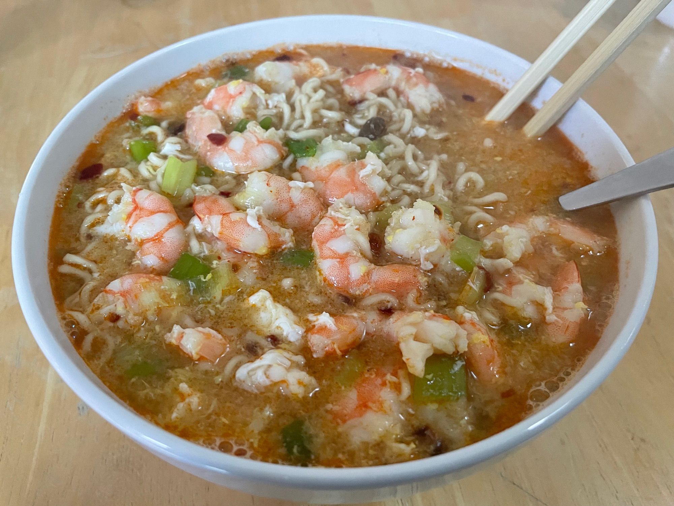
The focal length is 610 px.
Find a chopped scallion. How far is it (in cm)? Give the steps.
Pixel: (296, 440)
Edges: (290, 422), (303, 461)
Size in the image = √((303 − 290)² + (461 − 422)²) = 41 px
Actual size ≈ 1.2 cm
Depth = focal length × actual size ÷ size in the image = 610 × 1.2 ÷ 41 = 17.9 cm
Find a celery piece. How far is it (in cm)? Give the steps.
Pixel: (440, 380)
Edges: (413, 398), (463, 363)
Size in the image = √((463 − 413)² + (398 − 363)²) = 61 px
Actual size ≈ 1.9 cm
Depth = focal length × actual size ÷ size in the image = 610 × 1.9 ÷ 61 = 19.0 cm
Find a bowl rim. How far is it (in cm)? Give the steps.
Pixel: (318, 473)
Edges: (21, 298), (620, 355)
Size in the image = √((620 − 21)² + (355 − 298)²) = 602 px
Actual size ≈ 15.9 cm
Depth = focal length × actual size ÷ size in the image = 610 × 15.9 ÷ 602 = 16.1 cm
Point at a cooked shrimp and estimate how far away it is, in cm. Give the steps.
Pixel: (531, 229)
Edges: (484, 245), (602, 237)
Size in the image = √((602 − 484)² + (245 − 237)²) = 118 px
Actual size ≈ 4.4 cm
Depth = focal length × actual size ÷ size in the image = 610 × 4.4 ÷ 118 = 22.7 cm
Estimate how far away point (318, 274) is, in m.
0.211
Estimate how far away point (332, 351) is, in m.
0.191
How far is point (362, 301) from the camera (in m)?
0.205
